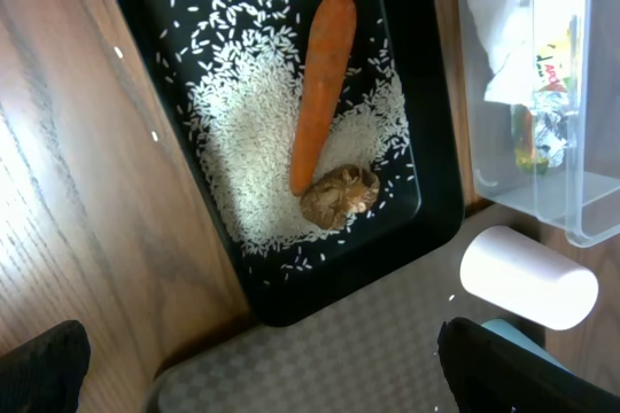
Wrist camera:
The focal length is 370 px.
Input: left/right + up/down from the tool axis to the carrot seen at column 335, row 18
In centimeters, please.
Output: 4.4 to the right, then 7.6 up
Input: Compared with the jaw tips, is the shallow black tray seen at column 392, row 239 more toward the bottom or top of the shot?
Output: top
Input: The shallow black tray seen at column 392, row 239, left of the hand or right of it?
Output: right
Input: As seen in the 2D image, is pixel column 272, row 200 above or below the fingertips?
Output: above
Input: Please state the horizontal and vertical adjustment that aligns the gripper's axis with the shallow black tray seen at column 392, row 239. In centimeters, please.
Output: 11.0 to the right, then 9.6 down
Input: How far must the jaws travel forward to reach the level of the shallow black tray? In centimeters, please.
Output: 21.0
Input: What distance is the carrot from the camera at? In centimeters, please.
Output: 23.4
